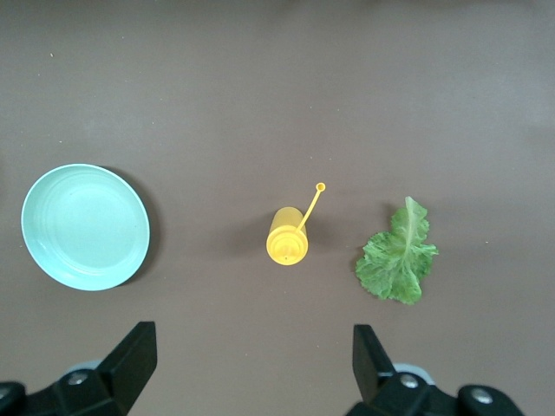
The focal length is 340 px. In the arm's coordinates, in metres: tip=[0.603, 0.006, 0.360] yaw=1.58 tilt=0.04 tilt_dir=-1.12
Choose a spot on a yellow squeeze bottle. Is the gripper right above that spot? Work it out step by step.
Yellow squeeze bottle: pixel (288, 242)
Where the gripper would land: (275, 236)
Error right in the image ~ 0.014 m
Error up in the image ~ -0.005 m
Image right, in the arm's axes = (cos(yaw), sin(yaw)) = (cos(1.58), sin(1.58)) = (-0.009, 1.000)
Image up, in the arm's axes = (-sin(yaw), cos(yaw)) = (-1.000, -0.009)
Move = error right * image right + error up * image up = 0.014 * (-0.009, 1.000) + (-0.005) * (-1.000, -0.009) = (0.005, 0.014) m
Goal = tip + move = (0.603, 0.006) + (0.005, 0.014) = (0.608, 0.020) m
Distance to move = sqrt(0.005**2 + 0.014**2) = 0.015 m
Lined up (within 0.02 m)? 0.015 < 0.02, so yes
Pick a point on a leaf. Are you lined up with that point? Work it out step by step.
Leaf: pixel (392, 268)
Where the gripper would land: (275, 236)
Error right in the image ~ 0.172 m
Error up in the image ~ -0.079 m
Image right, in the arm's axes = (cos(yaw), sin(yaw)) = (cos(1.58), sin(1.58)) = (-0.009, 1.000)
Image up, in the arm's axes = (-sin(yaw), cos(yaw)) = (-1.000, -0.009)
Move = error right * image right + error up * image up = 0.172 * (-0.009, 1.000) + (-0.079) * (-1.000, -0.009) = (0.077, 0.173) m
Goal = tip + move = (0.603, 0.006) + (0.077, 0.173) = (0.680, 0.179) m
Distance to move = sqrt(0.077**2 + 0.173**2) = 0.189 m
Lined up (within 0.02 m)? 0.189 >= 0.02, so no
